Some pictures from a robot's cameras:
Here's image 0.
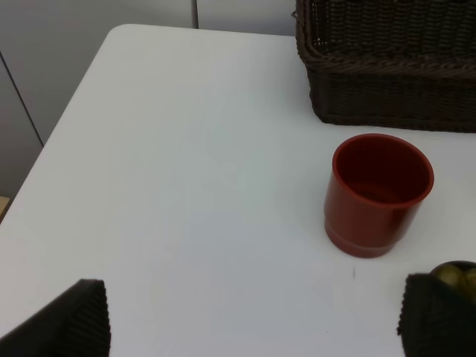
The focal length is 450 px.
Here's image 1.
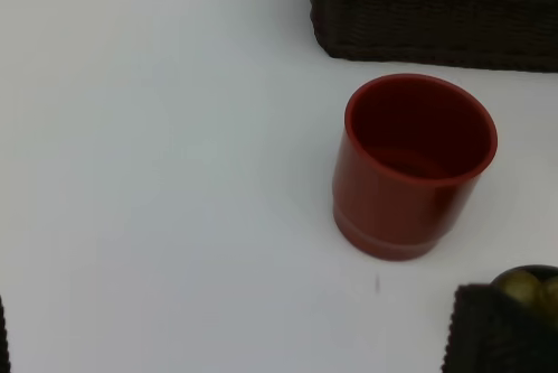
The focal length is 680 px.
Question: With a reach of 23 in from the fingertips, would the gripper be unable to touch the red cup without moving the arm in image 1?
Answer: no

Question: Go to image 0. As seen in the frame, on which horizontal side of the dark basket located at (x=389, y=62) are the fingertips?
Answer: left

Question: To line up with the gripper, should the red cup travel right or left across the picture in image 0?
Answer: left

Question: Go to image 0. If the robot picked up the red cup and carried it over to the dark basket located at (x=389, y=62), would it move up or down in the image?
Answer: up

